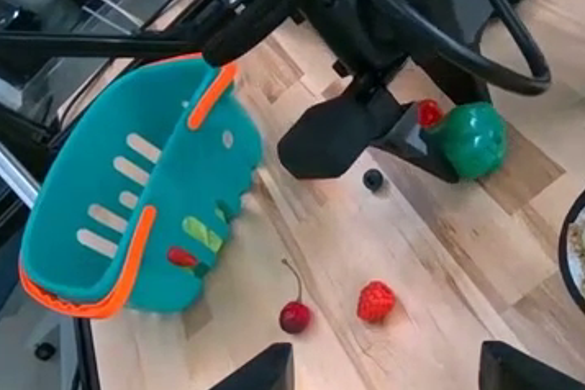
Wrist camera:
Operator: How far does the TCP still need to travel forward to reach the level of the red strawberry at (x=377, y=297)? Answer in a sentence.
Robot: Counting only the direction the gripper points, the red strawberry at (x=377, y=297) is ahead of the jaw tips by 22.3 centimetres.
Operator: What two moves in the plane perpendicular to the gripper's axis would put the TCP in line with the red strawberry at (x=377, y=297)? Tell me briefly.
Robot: You'd move 1.2 centimetres to the right and 8.1 centimetres down.
